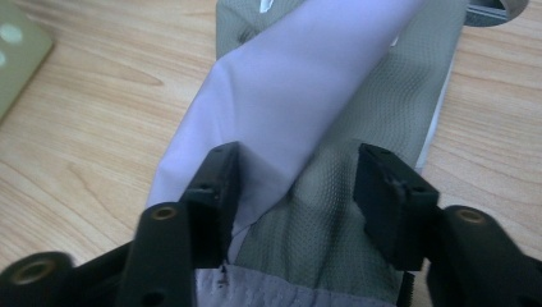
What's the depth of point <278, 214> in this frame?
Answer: 90 millimetres
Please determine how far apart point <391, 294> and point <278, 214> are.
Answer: 41 millimetres
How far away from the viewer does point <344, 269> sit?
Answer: 83 millimetres
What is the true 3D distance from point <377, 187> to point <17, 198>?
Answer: 168 millimetres
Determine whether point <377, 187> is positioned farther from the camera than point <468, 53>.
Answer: nope
